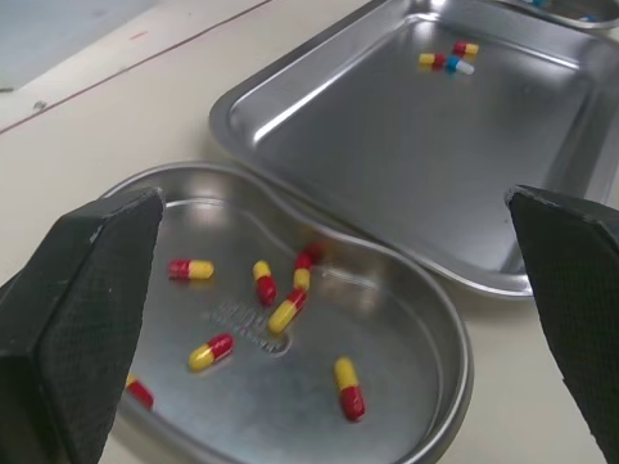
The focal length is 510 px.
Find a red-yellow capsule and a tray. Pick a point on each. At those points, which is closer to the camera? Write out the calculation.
Red-yellow capsule: pixel (263, 284), depth ≈ 22.5 cm
Tray: pixel (407, 153), depth ≈ 30.9 cm
Compare the depths: 22.5 < 30.9
Closer to the camera: red-yellow capsule
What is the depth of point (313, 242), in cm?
23.6
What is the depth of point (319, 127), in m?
0.324
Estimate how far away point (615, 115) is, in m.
0.318
